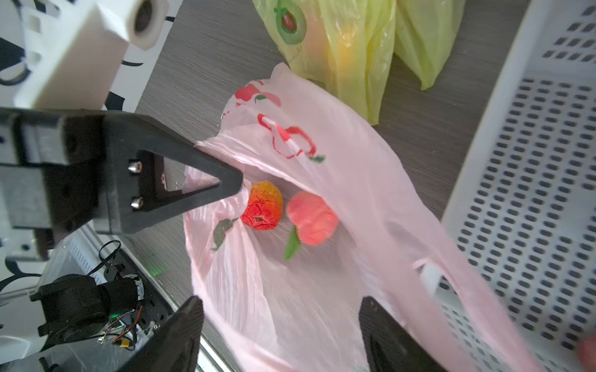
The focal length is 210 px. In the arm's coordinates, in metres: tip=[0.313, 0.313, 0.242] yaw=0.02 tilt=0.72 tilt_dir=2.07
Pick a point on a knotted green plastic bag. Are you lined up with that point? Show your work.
Knotted green plastic bag: pixel (427, 19)
Where the gripper would land if it went straight down: (346, 250)
Offset right in the picture ≈ 0.102 m
Offset up in the picture ≈ 0.236 m
Picture right, in the arm's axes = (cos(yaw), sin(yaw)) = (cos(0.02), sin(0.02)) = (1.000, 0.020)
Picture up, in the arm's axes = (-sin(yaw), cos(yaw)) = (-0.020, 1.000)
Move = offset right * picture right + offset up * picture up = 0.102 * (1.000, 0.020) + 0.236 * (-0.020, 1.000) = (0.097, 0.238) m
New position = tip + move = (0.313, 0.313) + (0.097, 0.238) = (0.410, 0.551) m
Length of the move = sqrt(0.097^2 + 0.238^2) = 0.257 m
Lined up (within 0.02 m)? 0.257 >= 0.02, so no
